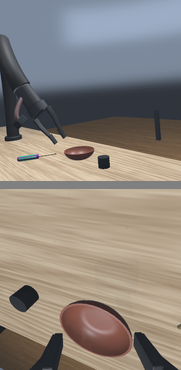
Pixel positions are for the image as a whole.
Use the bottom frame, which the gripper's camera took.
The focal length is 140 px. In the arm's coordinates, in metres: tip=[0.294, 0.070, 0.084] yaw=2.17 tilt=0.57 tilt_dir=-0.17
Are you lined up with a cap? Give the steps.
Cap: at (24, 298)
Spot straight below the gripper: (118, 291)
Offset right in the picture ≈ -0.138 m
Offset up in the picture ≈ -0.040 m
Picture right, in the arm's axes = (cos(yaw), sin(yaw)) = (cos(2.17), sin(2.17)) = (-0.564, 0.826)
Picture up, in the arm's axes = (-sin(yaw), cos(yaw)) = (-0.826, -0.564)
Move = offset right · picture right + offset up · picture up = -0.138 · (-0.564, 0.826) + (-0.040) · (-0.826, -0.564) = (0.111, -0.091) m
New position = tip + move = (0.294, 0.070) + (0.111, -0.091) = (0.405, -0.021) m
Distance to move = √(0.111² + (-0.091)²) = 0.144 m
Lined up (within 0.02 m)? 0.144 ≥ 0.02, so no
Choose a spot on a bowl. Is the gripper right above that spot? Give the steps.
Bowl: at (96, 328)
Spot straight below the gripper: (118, 291)
Offset right in the picture ≈ -0.024 m
Offset up in the picture ≈ -0.081 m
Picture right, in the arm's axes = (cos(yaw), sin(yaw)) = (cos(2.17), sin(2.17)) = (-0.564, 0.826)
Picture up, in the arm's axes = (-sin(yaw), cos(yaw)) = (-0.826, -0.564)
Move = offset right · picture right + offset up · picture up = -0.024 · (-0.564, 0.826) + (-0.081) · (-0.826, -0.564) = (0.080, 0.026) m
New position = tip + move = (0.294, 0.070) + (0.080, 0.026) = (0.374, 0.096) m
Distance to move = √(0.080² + 0.026²) = 0.084 m
Lined up (within 0.02 m)? 0.084 ≥ 0.02, so no
